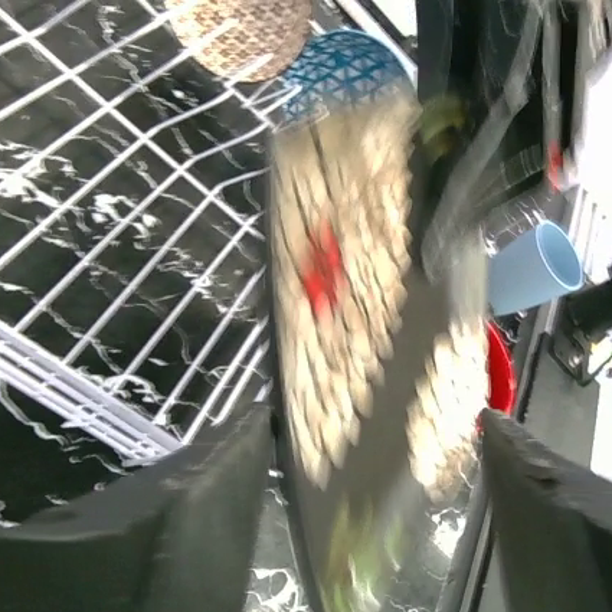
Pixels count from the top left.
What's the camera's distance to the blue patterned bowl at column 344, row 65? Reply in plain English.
Its depth is about 461 mm.
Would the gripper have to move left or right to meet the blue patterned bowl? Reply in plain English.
Left, I think.
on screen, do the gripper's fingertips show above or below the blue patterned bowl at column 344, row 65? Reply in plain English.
In the image, the gripper's fingertips are below the blue patterned bowl at column 344, row 65.
